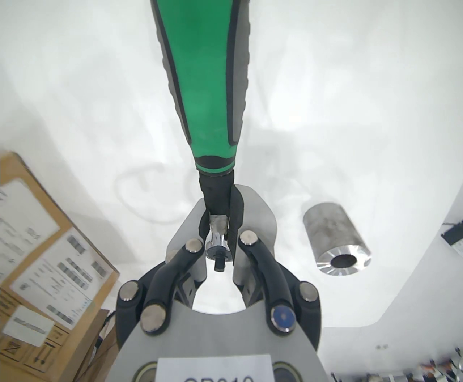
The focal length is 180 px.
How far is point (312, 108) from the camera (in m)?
0.118
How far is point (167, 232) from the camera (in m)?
0.217
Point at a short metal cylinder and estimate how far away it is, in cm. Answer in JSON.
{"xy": [340, 251], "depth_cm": 12.3}
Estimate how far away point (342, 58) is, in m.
0.100
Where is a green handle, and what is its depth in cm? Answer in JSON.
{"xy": [203, 37], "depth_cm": 6.2}
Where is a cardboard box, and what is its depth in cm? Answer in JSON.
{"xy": [56, 280], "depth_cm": 20.6}
